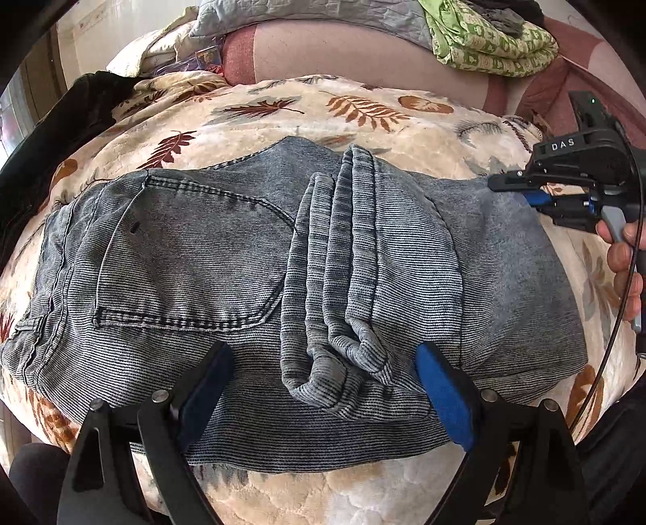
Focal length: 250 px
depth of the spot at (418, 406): 9 cm
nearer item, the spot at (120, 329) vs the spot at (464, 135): the spot at (120, 329)
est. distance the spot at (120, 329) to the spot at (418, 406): 14 cm
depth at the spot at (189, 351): 10 cm
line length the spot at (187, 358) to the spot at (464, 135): 44 cm
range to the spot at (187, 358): 10 cm
